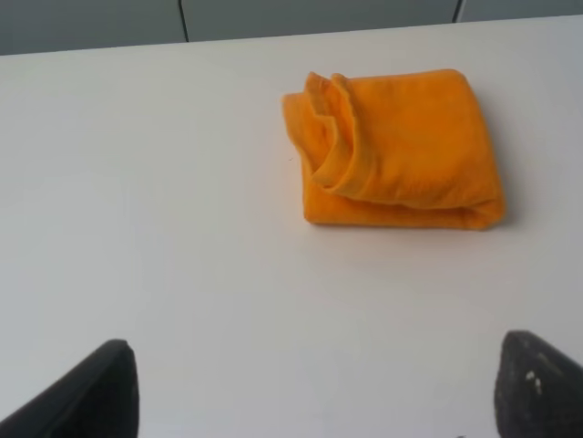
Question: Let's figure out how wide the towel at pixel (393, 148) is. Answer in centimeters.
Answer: 16.9 cm

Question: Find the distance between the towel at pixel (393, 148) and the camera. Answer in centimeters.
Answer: 47.8 cm

